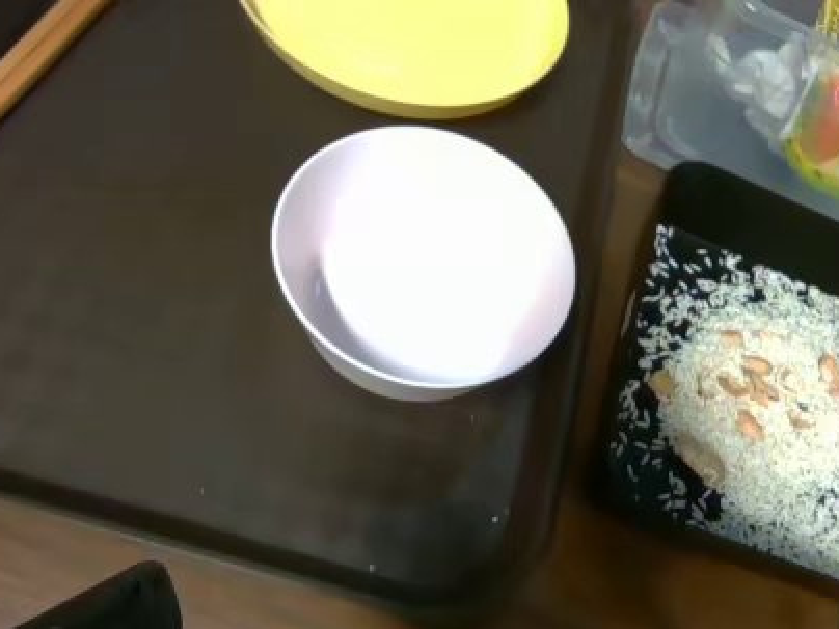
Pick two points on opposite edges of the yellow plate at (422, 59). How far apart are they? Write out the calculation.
True size ≈ 14.5 cm
Edge pixels: (285, 59), (557, 59)
Size in pixels = 557 − 285 = 272 px
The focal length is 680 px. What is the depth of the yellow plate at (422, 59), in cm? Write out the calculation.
Distance = focal length × true size / size in pixels = 680 × 14.5 / 272 = 36.2 cm
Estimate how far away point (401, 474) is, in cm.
27.4
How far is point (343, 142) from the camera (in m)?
0.272
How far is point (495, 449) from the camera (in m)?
0.289
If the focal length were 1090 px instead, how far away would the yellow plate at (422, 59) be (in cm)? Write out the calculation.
Distance = focal length × true size / size in pixels = 1090 × 14.5 / 272 = 58.1 cm
